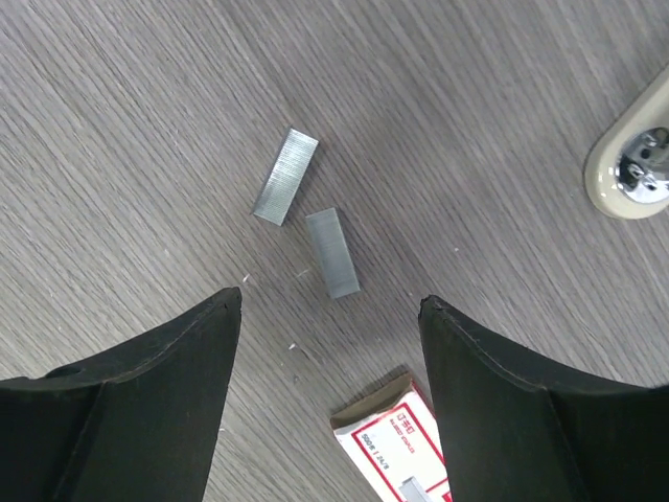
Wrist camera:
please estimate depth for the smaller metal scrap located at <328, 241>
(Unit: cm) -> 16.2
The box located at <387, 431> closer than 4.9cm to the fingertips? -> No
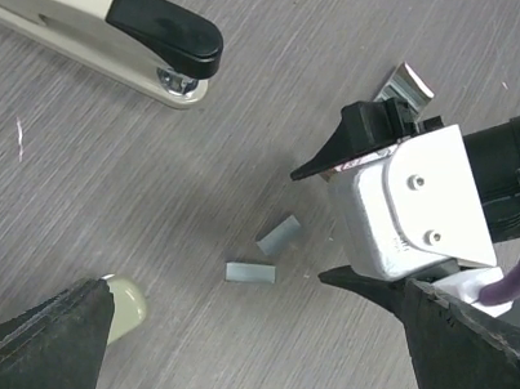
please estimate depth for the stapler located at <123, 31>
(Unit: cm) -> 27.1
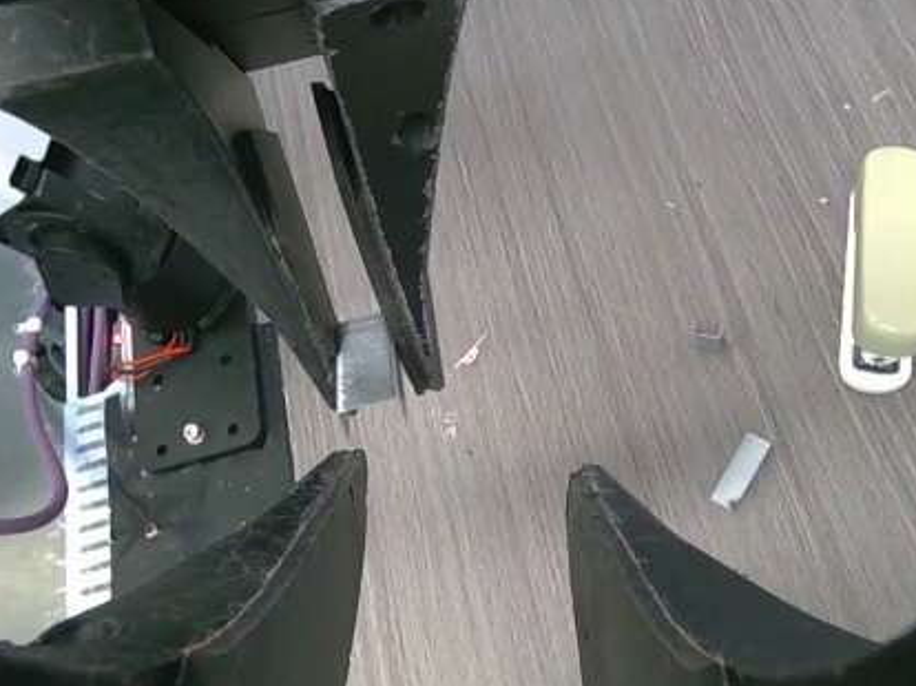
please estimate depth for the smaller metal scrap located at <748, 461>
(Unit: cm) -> 38.1
